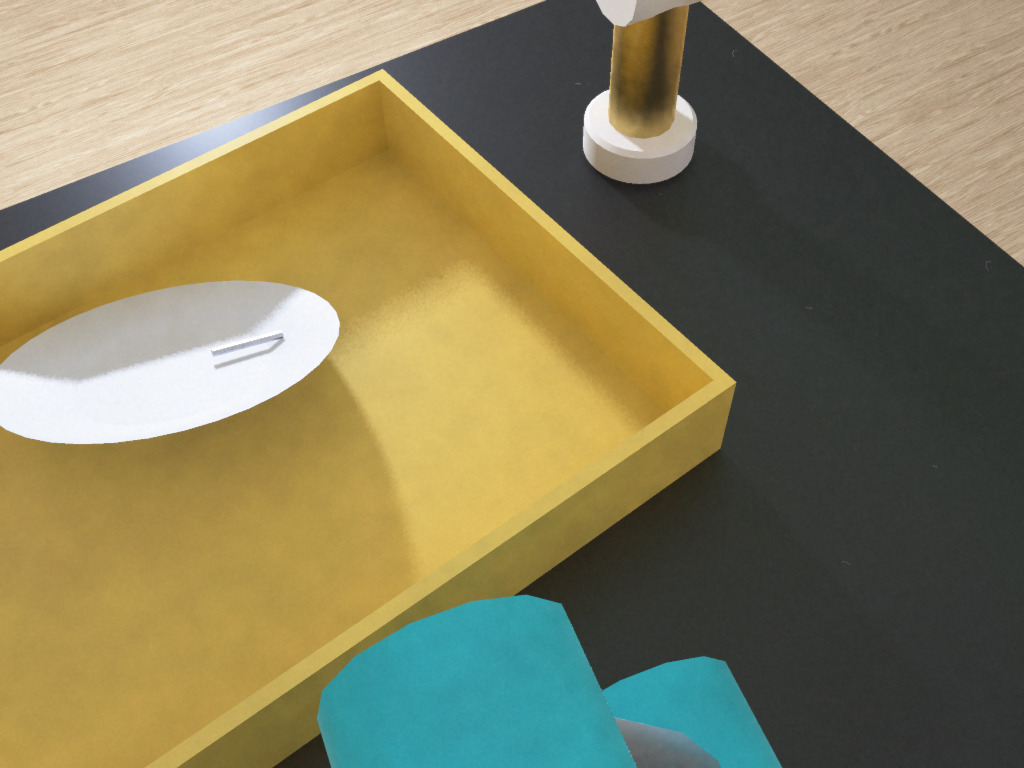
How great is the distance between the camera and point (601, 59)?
103.3cm

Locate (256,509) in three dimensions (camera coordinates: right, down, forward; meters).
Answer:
(-0.168, 0.083, 0.750)

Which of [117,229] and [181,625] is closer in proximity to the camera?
[181,625]

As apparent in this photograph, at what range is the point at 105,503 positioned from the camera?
754 mm

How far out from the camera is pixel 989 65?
2128 millimetres

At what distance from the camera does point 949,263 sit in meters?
0.878

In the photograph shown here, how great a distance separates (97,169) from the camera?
1.986m

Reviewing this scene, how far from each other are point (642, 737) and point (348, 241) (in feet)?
1.820

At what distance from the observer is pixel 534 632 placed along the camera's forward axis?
0.383m

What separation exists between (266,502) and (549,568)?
193 mm

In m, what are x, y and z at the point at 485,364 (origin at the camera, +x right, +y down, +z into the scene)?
(-0.019, -0.014, 0.820)

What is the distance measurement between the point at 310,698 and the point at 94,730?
141 mm

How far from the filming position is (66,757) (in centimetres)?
65.2

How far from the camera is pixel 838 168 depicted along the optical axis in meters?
0.943

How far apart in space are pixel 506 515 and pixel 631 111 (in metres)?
0.351

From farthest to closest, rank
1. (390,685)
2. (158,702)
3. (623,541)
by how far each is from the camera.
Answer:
(623,541) → (158,702) → (390,685)

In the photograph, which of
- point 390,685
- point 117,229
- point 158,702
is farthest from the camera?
point 117,229

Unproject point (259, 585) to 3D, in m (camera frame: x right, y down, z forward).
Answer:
(-0.159, 0.127, 0.717)

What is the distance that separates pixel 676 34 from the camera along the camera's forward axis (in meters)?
0.845

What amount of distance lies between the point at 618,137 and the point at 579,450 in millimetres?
285

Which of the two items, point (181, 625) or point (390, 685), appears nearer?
point (390, 685)

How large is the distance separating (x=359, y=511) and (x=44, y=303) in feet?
0.969

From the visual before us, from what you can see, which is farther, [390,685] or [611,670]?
[611,670]
